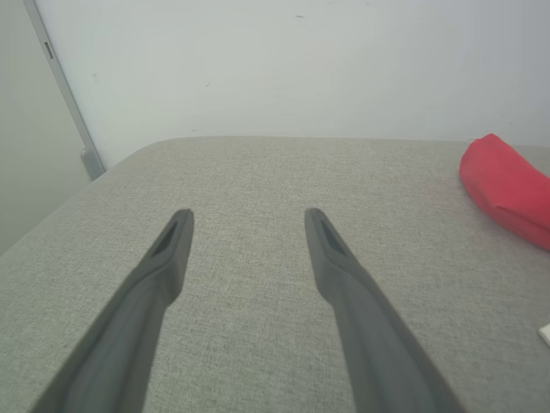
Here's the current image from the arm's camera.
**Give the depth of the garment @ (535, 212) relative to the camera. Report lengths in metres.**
approximately 0.21 m

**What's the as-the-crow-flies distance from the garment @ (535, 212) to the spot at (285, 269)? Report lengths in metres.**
approximately 0.19 m

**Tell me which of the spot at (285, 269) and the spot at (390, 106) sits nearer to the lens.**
the spot at (285, 269)

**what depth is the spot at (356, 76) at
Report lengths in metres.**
approximately 0.56 m

